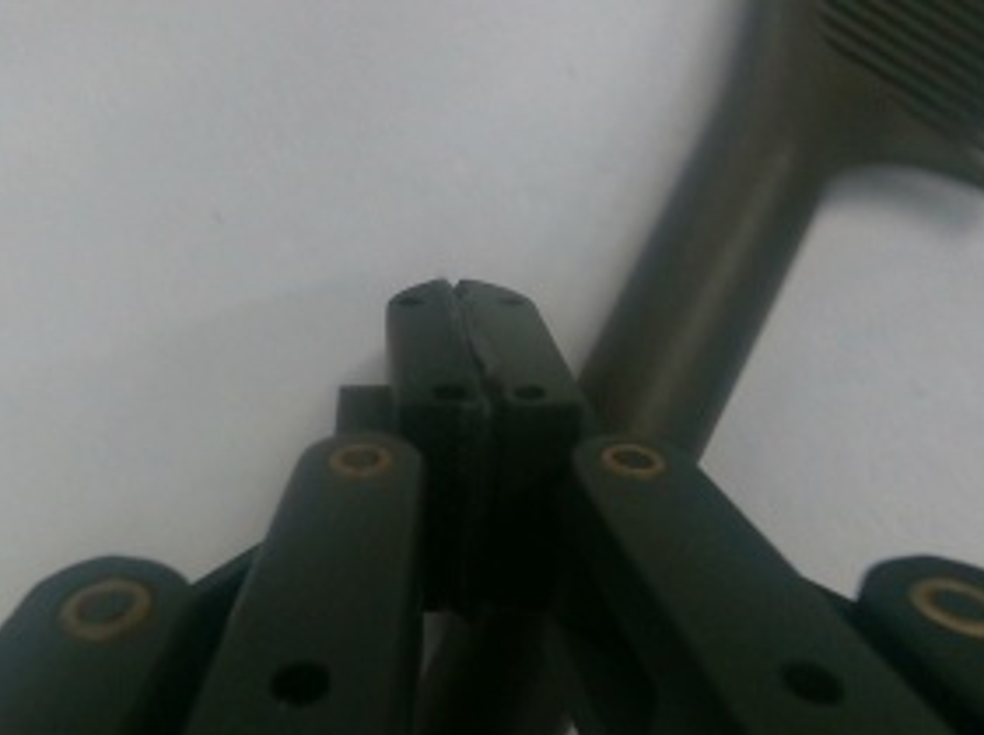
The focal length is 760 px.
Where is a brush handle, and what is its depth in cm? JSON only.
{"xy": [698, 295], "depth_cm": 10.1}
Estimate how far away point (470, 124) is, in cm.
11.2
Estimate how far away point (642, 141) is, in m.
0.113
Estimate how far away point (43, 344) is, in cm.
11.0
